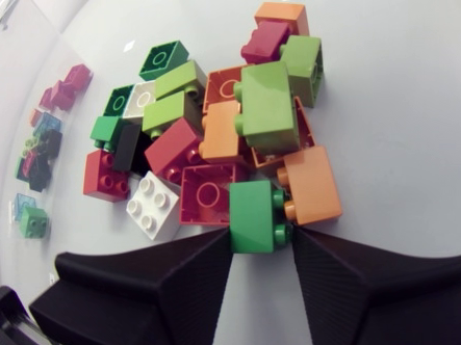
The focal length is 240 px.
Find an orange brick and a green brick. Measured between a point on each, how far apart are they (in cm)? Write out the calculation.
Orange brick: at (312, 206), depth ≈ 9.4 cm
Green brick: at (301, 57), depth ≈ 11.7 cm
Gap across the image ≈ 7.6 cm
Depth gap = 11.7 - 9.4 = 2.3 cm
Straight-line distance = √(gap across the image² + depth gap²) = √(7.6² + 2.3²) = 7.9 cm
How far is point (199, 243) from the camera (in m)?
0.071
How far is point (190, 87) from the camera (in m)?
0.135
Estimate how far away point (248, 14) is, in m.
0.185
